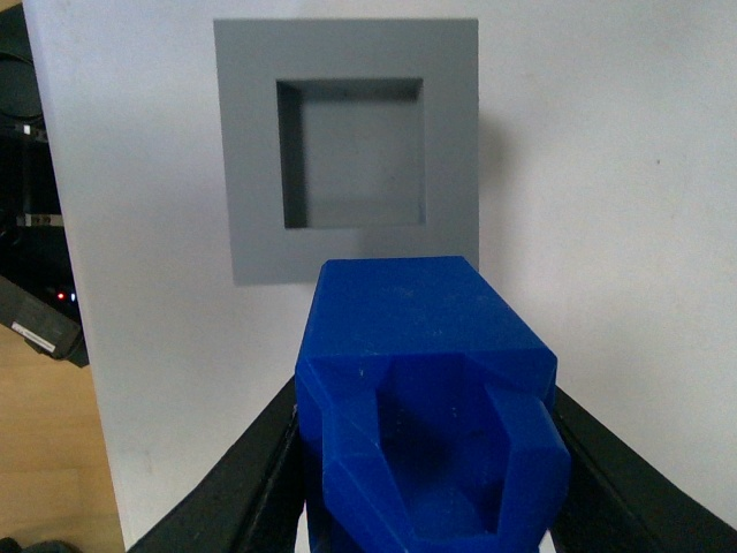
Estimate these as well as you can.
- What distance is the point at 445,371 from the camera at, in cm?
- 7.5cm.
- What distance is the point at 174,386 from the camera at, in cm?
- 24.8cm.
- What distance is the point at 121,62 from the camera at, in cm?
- 22.8cm.
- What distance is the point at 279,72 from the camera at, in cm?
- 15.4cm.
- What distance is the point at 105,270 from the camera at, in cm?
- 23.8cm.
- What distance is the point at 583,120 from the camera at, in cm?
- 25.4cm.
